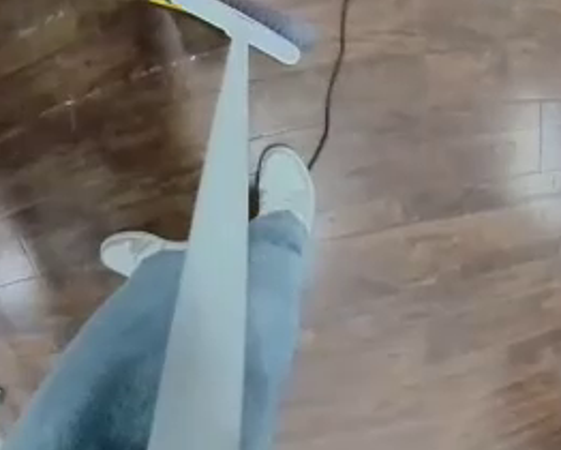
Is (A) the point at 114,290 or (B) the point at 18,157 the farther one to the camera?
(A) the point at 114,290

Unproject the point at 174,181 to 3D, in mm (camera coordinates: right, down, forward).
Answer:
(-206, -92, 618)

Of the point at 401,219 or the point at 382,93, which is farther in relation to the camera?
the point at 401,219

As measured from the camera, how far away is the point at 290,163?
23.86 inches

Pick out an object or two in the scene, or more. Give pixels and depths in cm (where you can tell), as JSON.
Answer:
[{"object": "yellow scrap", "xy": [159, 1], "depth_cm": 51.4}, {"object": "white broom handle", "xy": [213, 243]}]

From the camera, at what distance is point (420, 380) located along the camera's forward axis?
0.89m

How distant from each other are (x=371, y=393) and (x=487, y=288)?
0.43 metres

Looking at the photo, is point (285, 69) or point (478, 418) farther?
point (478, 418)

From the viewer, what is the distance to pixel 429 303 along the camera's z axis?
2.620ft

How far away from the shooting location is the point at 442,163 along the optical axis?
692 millimetres

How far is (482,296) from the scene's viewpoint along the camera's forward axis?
82.1cm

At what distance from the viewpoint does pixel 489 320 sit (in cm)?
85.2

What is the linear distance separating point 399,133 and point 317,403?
0.73 metres

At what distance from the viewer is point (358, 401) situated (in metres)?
0.89

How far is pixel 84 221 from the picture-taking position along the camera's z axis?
60.7cm

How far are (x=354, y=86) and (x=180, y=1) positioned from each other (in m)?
0.34

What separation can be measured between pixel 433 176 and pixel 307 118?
296mm

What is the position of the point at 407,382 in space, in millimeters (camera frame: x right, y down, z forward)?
(395, 443, 884)
